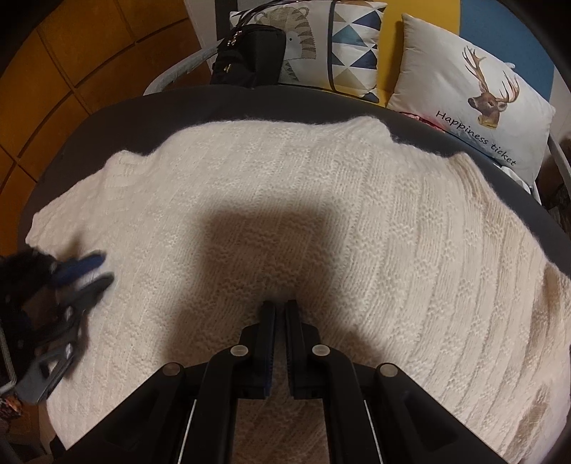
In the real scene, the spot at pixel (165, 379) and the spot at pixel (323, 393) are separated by 2 inches, point to point.
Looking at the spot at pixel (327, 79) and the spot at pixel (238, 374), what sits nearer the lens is the spot at pixel (238, 374).
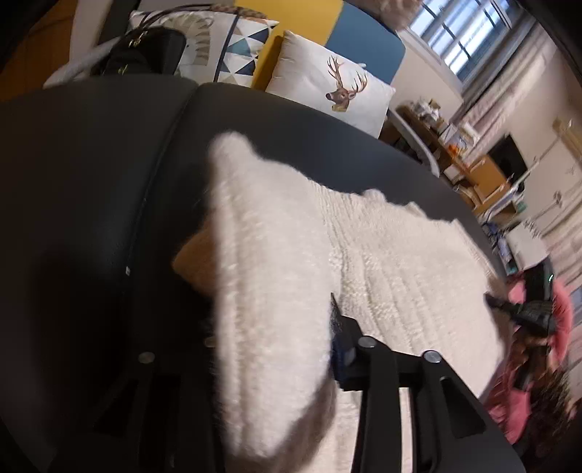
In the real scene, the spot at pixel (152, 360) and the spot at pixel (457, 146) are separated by 68 inches, point to point.
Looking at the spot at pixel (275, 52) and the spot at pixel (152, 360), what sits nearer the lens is the spot at pixel (152, 360).
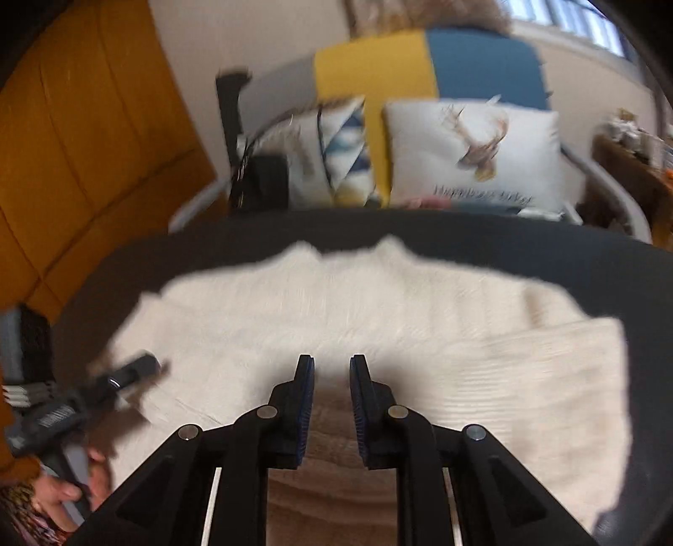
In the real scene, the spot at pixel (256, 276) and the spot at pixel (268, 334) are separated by 3 inches, point to point.
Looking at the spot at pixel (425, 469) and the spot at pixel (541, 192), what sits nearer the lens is the spot at pixel (425, 469).
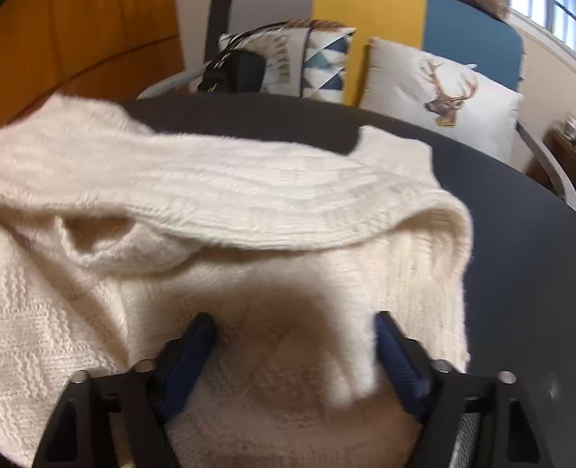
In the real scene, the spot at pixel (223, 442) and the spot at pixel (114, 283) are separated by 4 inches, point to point.
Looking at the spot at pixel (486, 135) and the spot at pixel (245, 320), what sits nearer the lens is the spot at pixel (245, 320).
